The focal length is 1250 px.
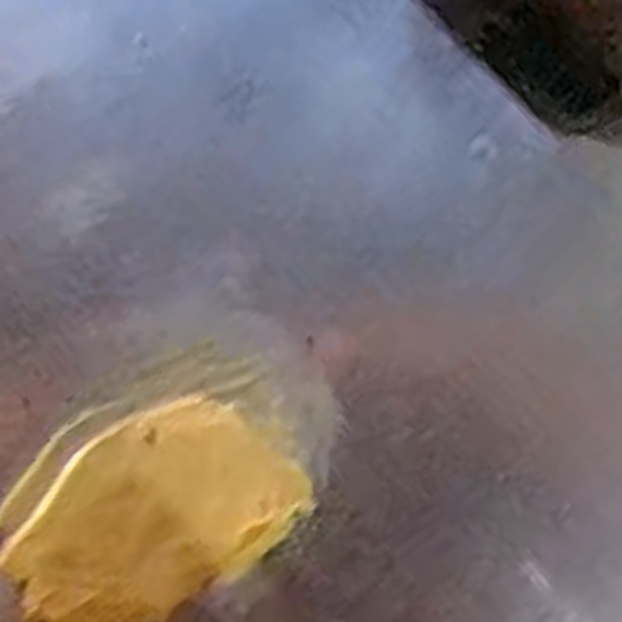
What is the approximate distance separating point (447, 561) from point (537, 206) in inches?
9.45

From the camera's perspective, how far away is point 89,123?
2.447ft

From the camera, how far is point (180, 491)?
1.961ft

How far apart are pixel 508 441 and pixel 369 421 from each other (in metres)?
0.075

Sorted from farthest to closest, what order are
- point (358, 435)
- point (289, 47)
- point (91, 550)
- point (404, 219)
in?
point (289, 47) > point (404, 219) > point (358, 435) > point (91, 550)

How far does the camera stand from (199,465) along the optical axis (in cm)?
60.5

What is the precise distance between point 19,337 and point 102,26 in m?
0.231

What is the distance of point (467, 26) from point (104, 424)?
1508 millimetres

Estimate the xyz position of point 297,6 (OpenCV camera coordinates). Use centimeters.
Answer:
(-1.0, -19.9, 82.8)

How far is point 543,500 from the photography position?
64.4 centimetres

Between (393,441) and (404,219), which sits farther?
(404,219)

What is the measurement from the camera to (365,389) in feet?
2.145

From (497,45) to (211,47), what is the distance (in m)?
1.261

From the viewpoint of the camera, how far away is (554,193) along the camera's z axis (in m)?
0.762

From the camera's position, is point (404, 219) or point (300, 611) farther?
point (404, 219)

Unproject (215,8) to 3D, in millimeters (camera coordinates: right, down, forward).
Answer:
(-61, -194, 803)

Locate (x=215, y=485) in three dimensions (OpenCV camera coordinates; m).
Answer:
(-0.046, 0.085, 0.601)

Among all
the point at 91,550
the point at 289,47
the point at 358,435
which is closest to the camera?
the point at 91,550

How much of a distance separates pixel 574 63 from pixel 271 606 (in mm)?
1528

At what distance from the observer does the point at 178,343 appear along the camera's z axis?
655mm

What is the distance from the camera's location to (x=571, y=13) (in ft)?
6.298

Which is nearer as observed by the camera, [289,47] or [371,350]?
[371,350]

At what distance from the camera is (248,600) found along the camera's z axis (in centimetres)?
58.0
